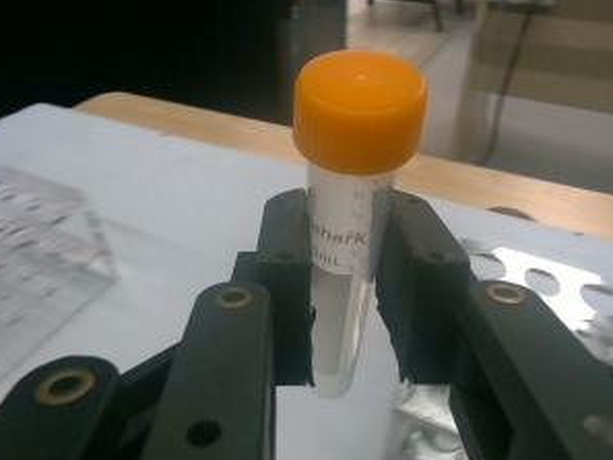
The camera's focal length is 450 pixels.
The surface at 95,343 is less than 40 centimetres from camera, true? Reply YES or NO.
YES

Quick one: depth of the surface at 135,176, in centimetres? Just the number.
41.8

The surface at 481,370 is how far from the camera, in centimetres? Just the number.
6.9

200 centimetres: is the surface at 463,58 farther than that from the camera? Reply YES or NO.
YES

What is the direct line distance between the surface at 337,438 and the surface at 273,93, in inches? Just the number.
57.5

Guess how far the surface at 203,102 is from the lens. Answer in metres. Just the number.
1.465

